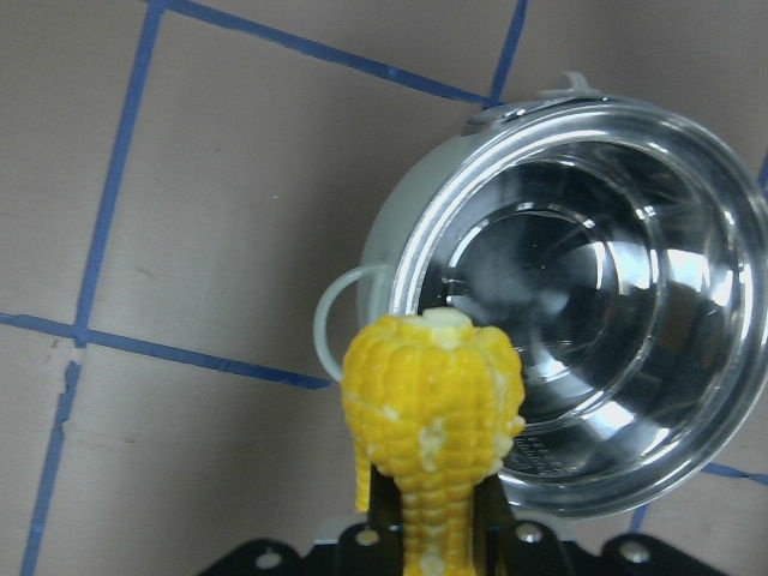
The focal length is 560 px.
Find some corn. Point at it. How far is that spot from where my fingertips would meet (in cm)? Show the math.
Where the fingertips would meet: pixel (430, 489), depth: about 16.0 cm
Corn: pixel (430, 381), depth: about 12.9 cm
Ahead = object depth - fingertip depth = 12.9 - 16.0 = -3.1 cm
Right of the fingertips: about -0.2 cm
Down from the fingertips: about -3.6 cm
Total distance = sqrt(ahead^2 + right^2 + down^2) = sqrt((-3.1)^2 + (-0.2)^2 + (-3.6)^2) = 4.8 cm
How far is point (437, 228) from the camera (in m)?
0.297
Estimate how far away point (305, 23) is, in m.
0.389
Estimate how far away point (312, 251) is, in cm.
41.8
